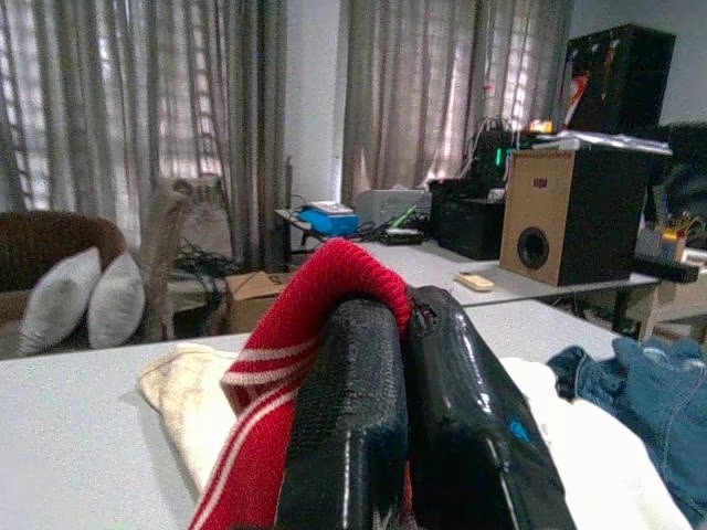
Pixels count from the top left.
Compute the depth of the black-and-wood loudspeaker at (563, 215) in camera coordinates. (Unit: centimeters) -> Depth: 105.5 cm.
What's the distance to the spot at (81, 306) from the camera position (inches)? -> The depth is 51.0 in.
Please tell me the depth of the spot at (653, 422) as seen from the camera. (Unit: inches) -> Close to 19.2 in.
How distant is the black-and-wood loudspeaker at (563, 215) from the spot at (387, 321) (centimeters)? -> roughly 109.6 cm
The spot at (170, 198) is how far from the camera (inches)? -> The spot at (170, 198) sits about 56.0 in away.
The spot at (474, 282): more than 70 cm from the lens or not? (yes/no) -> Yes.
